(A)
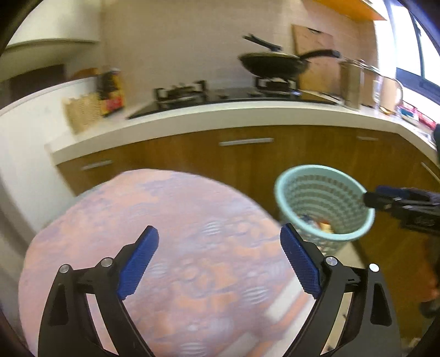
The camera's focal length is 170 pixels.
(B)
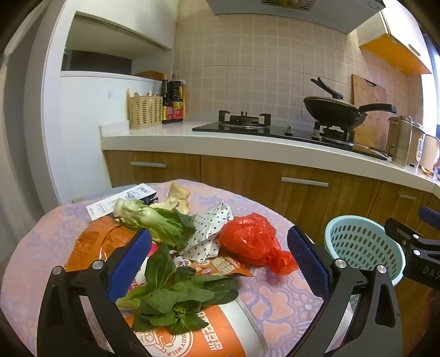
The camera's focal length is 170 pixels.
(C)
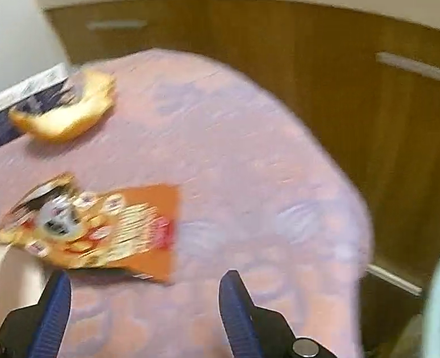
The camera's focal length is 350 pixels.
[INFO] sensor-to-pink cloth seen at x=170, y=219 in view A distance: 25.7 cm.
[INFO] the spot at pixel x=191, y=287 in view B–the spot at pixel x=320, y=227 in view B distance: 50.5 cm.
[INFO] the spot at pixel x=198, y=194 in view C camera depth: 22.4 cm.
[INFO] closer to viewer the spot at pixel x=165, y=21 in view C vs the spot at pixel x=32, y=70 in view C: The spot at pixel x=165, y=21 in view C.
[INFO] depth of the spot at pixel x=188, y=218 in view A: 25.7 cm.
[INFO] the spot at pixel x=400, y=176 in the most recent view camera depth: 39.1 cm.
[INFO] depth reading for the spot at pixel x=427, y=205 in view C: 38.5 cm.
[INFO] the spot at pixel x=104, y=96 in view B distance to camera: 45.6 cm.
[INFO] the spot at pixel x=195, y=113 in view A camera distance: 37.7 cm.
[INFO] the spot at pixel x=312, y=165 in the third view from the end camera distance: 44.3 cm.
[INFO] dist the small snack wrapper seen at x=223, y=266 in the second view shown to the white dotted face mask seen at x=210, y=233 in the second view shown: 4.6 cm.
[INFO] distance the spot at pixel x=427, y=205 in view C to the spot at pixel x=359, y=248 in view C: 25.9 cm.
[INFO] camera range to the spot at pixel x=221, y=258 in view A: 19.9 cm.
